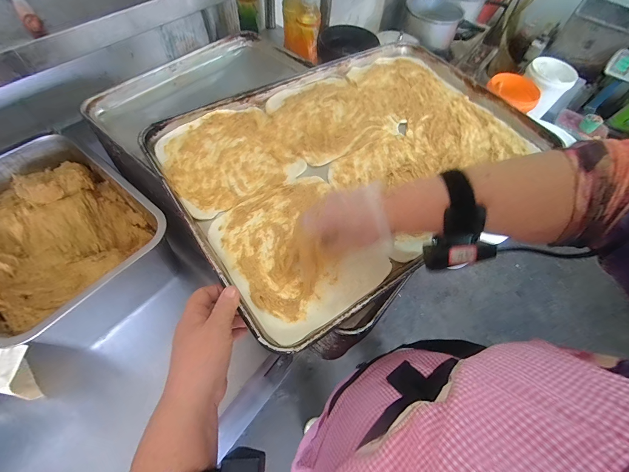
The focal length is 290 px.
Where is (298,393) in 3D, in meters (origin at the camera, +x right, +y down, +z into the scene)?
(-0.064, 0.626, 1.170)

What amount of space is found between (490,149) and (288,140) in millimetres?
353

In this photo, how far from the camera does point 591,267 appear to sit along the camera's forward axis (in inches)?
49.32

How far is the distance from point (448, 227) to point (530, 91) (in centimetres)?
228.0

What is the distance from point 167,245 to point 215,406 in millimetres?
380

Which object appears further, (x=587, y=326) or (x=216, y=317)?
(x=587, y=326)

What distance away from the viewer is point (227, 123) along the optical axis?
0.496 meters

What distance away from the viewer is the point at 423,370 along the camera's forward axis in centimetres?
32.7

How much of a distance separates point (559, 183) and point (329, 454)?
35.6 centimetres

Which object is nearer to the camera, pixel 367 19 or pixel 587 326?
pixel 587 326

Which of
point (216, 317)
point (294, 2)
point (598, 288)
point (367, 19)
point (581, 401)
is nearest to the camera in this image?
point (581, 401)

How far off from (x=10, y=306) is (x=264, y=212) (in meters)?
0.384

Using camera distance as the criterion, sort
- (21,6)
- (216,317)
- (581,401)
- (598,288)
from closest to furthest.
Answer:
(581,401), (216,317), (21,6), (598,288)

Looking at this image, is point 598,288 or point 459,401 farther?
point 598,288

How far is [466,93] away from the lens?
1.991 ft

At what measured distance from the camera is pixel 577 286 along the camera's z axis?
1289 millimetres

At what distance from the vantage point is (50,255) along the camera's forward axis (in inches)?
18.62

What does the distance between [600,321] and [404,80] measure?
1.364 m

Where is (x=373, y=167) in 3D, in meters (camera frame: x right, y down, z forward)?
(0.095, -0.110, 0.471)

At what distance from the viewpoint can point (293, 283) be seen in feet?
1.178

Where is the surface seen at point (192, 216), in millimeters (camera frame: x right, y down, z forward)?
(-164, -27, 397)

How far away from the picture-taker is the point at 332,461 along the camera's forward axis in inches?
12.49

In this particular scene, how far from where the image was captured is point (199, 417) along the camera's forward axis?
9.53 inches
